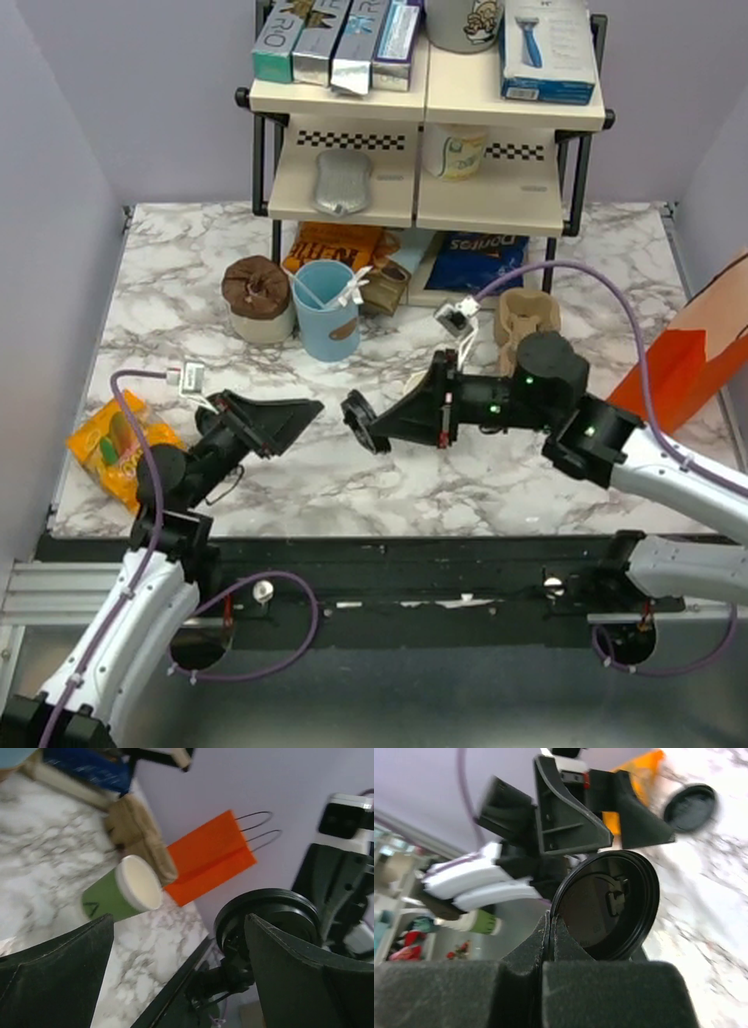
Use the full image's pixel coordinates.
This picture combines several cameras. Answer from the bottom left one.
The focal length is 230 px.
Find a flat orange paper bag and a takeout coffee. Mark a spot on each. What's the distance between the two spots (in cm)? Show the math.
Flat orange paper bag: pixel (213, 856), depth ≈ 64.3 cm
Takeout coffee: pixel (119, 891), depth ≈ 31.2 cm
Gap across the image ≈ 19.1 cm
Depth gap = 64.3 - 31.2 = 33.1 cm
Total distance = √(gap across the image² + depth gap²) = √(19.1² + 33.1²) = 38.2 cm
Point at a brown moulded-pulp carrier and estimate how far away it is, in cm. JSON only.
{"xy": [137, 829], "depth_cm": 48.5}
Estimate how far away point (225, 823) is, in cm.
69.5
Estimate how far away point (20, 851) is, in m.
0.319
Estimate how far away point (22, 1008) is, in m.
0.068
